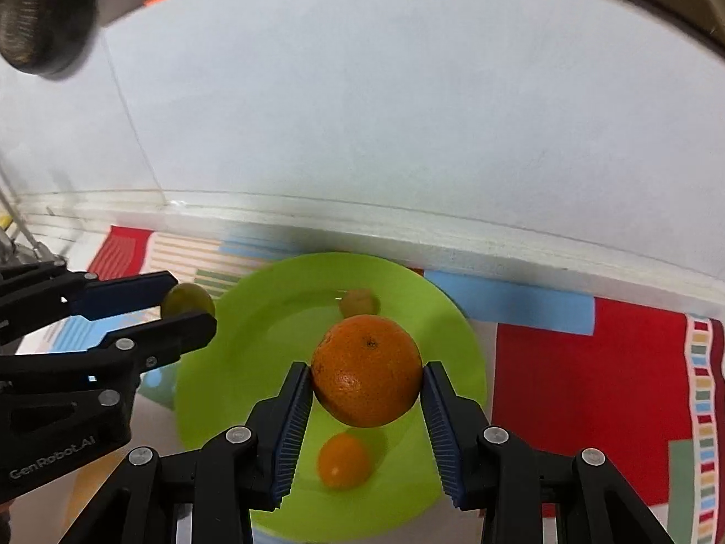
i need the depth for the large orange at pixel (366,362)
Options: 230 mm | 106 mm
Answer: 106 mm
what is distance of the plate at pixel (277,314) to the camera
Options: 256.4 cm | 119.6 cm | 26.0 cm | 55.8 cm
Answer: 26.0 cm
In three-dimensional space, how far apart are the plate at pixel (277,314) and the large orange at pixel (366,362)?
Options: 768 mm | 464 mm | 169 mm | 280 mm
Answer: 169 mm
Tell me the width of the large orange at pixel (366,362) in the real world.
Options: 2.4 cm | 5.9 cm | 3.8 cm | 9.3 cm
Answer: 3.8 cm
